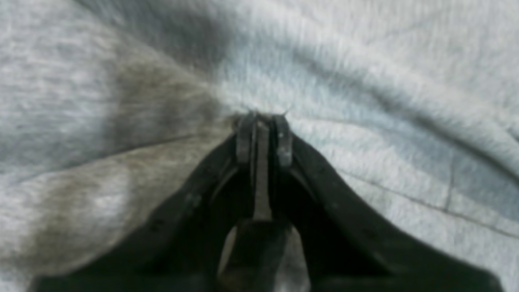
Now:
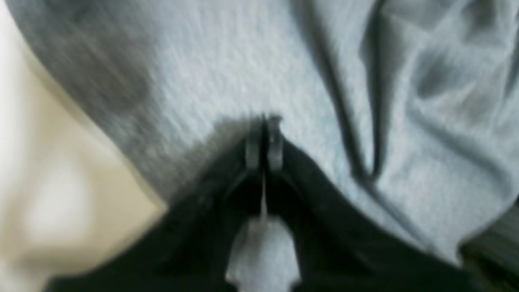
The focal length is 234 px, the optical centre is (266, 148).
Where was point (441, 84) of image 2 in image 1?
out of view
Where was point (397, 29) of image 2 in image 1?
out of view
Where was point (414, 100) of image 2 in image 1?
out of view
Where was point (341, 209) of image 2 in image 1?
on the gripper
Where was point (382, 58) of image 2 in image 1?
out of view
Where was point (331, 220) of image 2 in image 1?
on the gripper
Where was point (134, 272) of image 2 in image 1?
on the gripper
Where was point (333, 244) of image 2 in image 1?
on the gripper
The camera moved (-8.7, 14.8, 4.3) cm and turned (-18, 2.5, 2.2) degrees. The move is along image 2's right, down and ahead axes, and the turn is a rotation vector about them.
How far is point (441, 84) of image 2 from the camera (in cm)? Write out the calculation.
Match in image 1: out of view, so can't triangulate
Depth by eye ≈ 13.3 cm
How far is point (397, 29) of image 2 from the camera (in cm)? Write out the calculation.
Match in image 1: out of view, so can't triangulate
Depth by eye ≈ 11.7 cm
